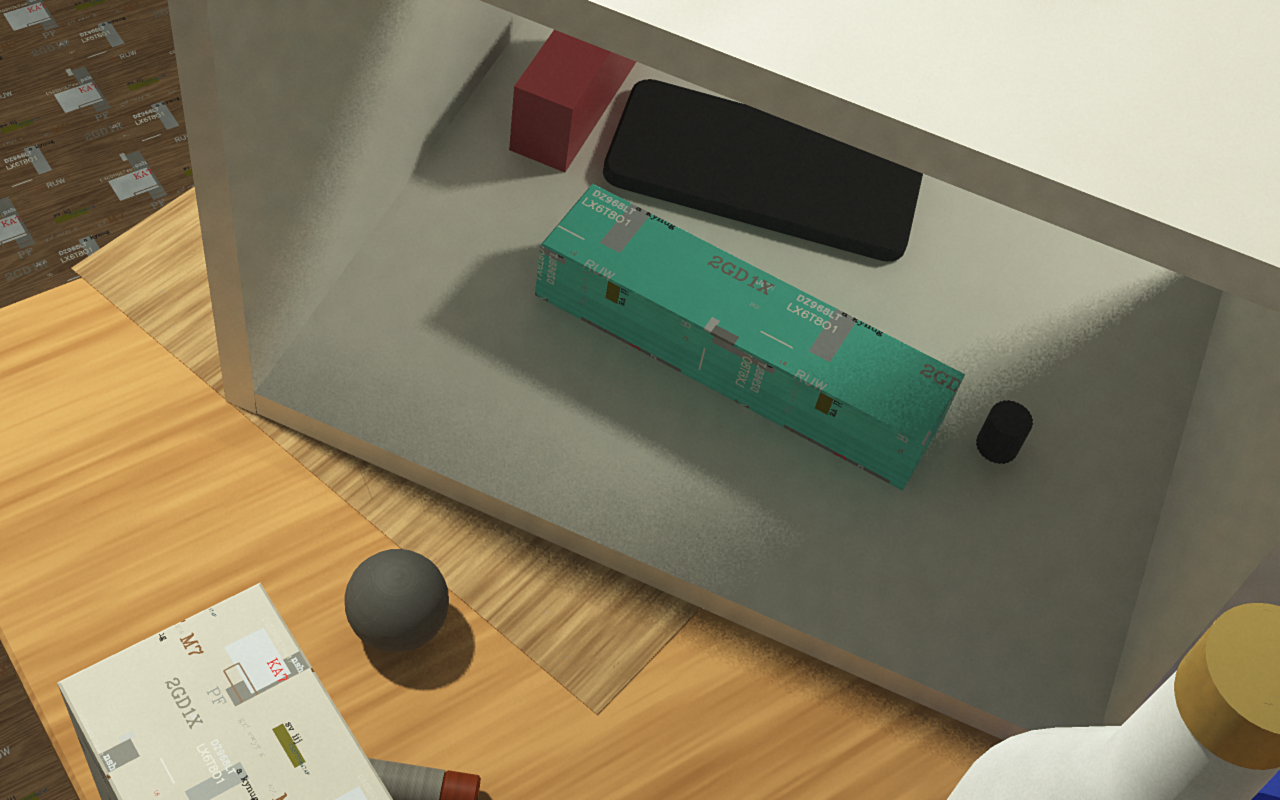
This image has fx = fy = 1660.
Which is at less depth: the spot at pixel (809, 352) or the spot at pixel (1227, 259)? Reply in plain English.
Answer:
Out of the spot at pixel (809, 352) and the spot at pixel (1227, 259), closest to the camera is the spot at pixel (1227, 259).
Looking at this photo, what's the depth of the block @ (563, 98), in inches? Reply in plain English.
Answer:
The picture puts the block @ (563, 98) at a depth of 29.6 inches.
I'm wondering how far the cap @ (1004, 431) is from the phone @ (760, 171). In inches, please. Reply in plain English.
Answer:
Straight-line distance, the phone @ (760, 171) to the cap @ (1004, 431): 7.0 inches.
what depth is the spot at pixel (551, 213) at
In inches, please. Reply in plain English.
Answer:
From the viewpoint of this photo, the spot at pixel (551, 213) is 30.2 inches away.
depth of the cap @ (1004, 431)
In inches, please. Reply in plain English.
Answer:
As far as I can tell, the cap @ (1004, 431) is 27.5 inches from the camera.
